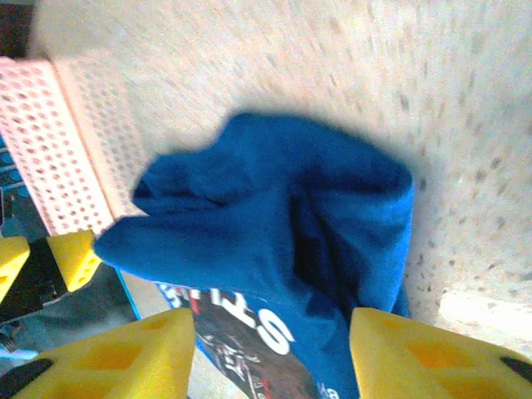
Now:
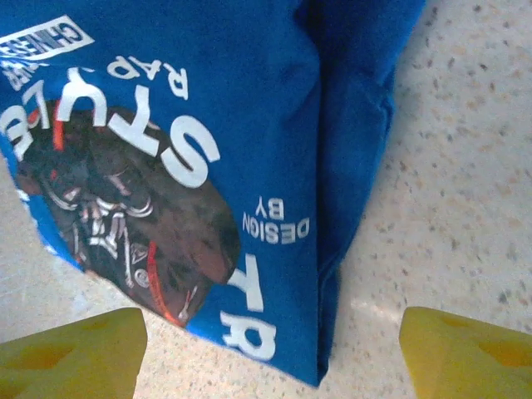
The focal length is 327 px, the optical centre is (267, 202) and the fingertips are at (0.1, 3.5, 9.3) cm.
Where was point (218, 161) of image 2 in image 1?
[294, 342]
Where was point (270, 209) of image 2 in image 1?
[330, 394]
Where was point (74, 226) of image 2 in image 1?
[215, 355]
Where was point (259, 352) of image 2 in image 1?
out of view
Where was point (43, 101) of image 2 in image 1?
[182, 287]
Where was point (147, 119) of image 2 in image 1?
[244, 305]
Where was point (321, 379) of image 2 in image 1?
out of view
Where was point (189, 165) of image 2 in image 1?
[276, 340]
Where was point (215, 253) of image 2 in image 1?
[304, 397]
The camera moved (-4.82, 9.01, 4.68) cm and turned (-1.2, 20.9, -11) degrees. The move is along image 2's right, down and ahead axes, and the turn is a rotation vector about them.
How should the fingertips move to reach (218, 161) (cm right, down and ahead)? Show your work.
In image 1: (294, 342)
Lens distortion: small
Corrected for the turn = (294, 342) rotated by (1.2, -20.9, 11) degrees = (145, 332)
Shift in y = 332 - 161 = 171 px
Pixels from centre = 332 - 202 = 130 px
Depth = (focal length * move down - pixels from centre * move ahead) / shift = (327 * 9.01 - 130 * 4.68) / 171 = (2946.27 - 608.4) / 171 = 2337.87 / 171 = 13.7 cm
Right of the camera = (x - centre x) * depth / focal length = (218 - 267) * 13.7 / 327 = -2.1 cm
Down from the camera = (y - centre y) * depth / focal length = (161 - 202) * 13.7 / 327 = -1.7 cm
From the fingertips = (right, down, depth) - fingertips = (-2.1, -1.7, 13.7) - (0.1, 3.5, 9.3) = (-2.2, -5.2, 4.4) cm
Between the fingers? no
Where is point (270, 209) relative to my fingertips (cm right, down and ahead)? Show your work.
In image 1: (330, 394)
Lens distortion: small
Corrected for the turn = (330, 394) rotated by (1.2, -20.9, 11) degrees = (172, 385)
Shift in y = 385 - 209 = 176 px
Pixels from centre = 385 - 202 = 183 px
Depth = (focal length * move down - pixels from centre * move ahead) / shift = (327 * 9.01 - 183 * 4.68) / 176 = (2946.27 - 856.44) / 176 = 2089.83 / 176 = 11.9 cm
Right of the camera = (x - centre x) * depth / focal length = (270 - 267) * 11.9 / 327 = 0.1 cm
Down from the camera = (y - centre y) * depth / focal length = (209 - 202) * 11.9 / 327 = 0.3 cm
From the fingertips = (right, down, depth) - fingertips = (0.1, 0.3, 11.9) - (0.1, 3.5, 9.3) = (0.0, -3.2, 2.6) cm
Between the fingers? no
